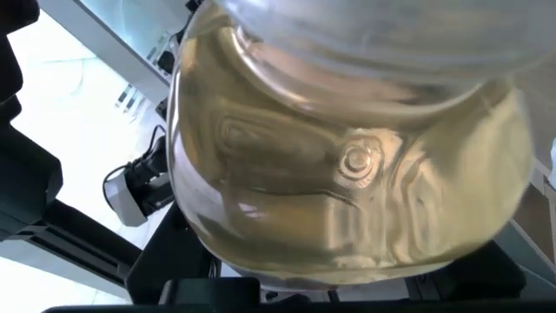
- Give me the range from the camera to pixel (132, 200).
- It's about 654 millimeters away.
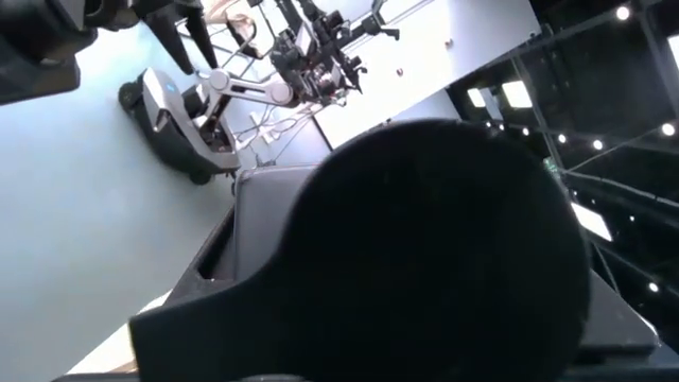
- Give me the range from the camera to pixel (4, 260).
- It's about 871 millimeters away.
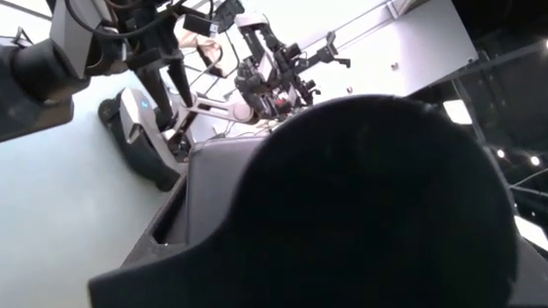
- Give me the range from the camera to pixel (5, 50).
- It's about 475 millimeters away.
